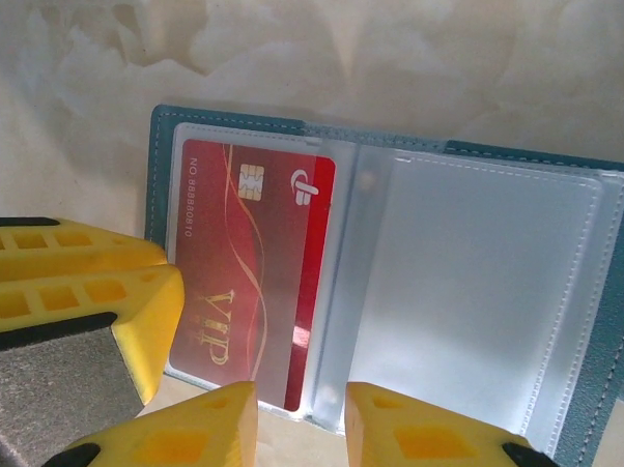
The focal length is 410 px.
Q: what correction lines the end effector up with the card holder near (463, 267)? horizontal and vertical
Say it as you would aloud.
A: Five centimetres to the right, two centimetres up
Q: what correction lines the end effector up with the red card near (254, 203)? horizontal and vertical
Say it as you would aloud.
A: One centimetre to the left, three centimetres up
Q: how much further forward from the fingertips to the red card near (254, 203)
Say it as you would aloud.
A: Six centimetres
Q: In the direction the fingers point, how far is the card holder near (463, 267) ahead of the jaws? Say it as you would aloud.
A: Three centimetres
